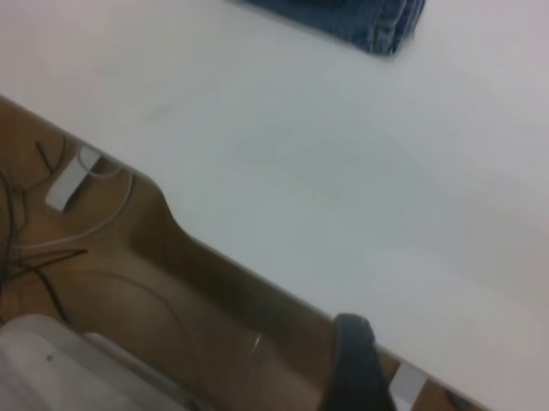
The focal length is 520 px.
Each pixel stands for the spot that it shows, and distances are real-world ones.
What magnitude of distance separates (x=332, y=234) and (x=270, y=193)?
0.059 m

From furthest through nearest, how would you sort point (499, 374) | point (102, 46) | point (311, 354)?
point (311, 354)
point (102, 46)
point (499, 374)

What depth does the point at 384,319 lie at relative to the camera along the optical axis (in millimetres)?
369

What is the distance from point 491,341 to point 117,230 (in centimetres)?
106.3

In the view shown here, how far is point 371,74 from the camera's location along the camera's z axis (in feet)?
1.435

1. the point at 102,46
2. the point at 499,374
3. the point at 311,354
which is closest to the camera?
the point at 499,374

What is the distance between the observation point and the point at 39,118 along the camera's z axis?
471 mm

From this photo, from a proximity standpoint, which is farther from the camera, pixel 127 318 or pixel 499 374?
pixel 127 318

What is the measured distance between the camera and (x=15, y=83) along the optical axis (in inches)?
18.95

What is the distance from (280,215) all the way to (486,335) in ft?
0.553

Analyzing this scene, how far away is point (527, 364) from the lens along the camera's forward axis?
1.150ft

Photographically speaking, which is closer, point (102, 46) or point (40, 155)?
point (102, 46)

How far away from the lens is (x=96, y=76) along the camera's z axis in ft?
1.548

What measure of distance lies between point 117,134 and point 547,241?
0.348m

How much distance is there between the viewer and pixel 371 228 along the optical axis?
1.290 feet

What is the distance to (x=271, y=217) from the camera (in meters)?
0.406

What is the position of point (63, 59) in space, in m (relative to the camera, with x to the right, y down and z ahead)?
(-0.190, -0.139, 0.483)

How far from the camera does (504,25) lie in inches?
17.26

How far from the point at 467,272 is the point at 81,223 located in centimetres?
111.2

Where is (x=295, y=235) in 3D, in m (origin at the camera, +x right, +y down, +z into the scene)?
(0.020, 0.020, 0.398)

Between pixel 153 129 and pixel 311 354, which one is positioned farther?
pixel 311 354

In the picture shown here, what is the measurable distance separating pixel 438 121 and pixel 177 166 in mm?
213

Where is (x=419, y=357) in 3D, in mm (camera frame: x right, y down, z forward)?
(102, 101, 359)
